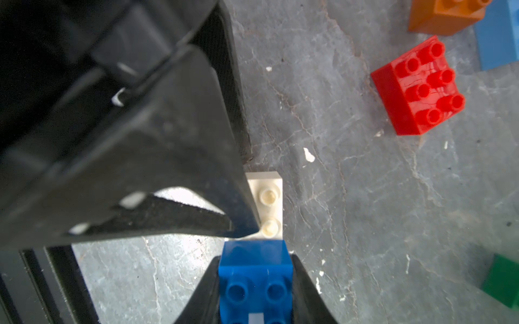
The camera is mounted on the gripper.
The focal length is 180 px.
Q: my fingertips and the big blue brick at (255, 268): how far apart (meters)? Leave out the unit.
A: 0.020
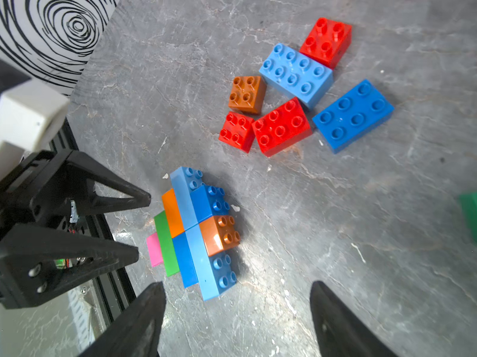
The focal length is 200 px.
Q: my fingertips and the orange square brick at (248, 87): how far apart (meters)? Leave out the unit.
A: 0.180
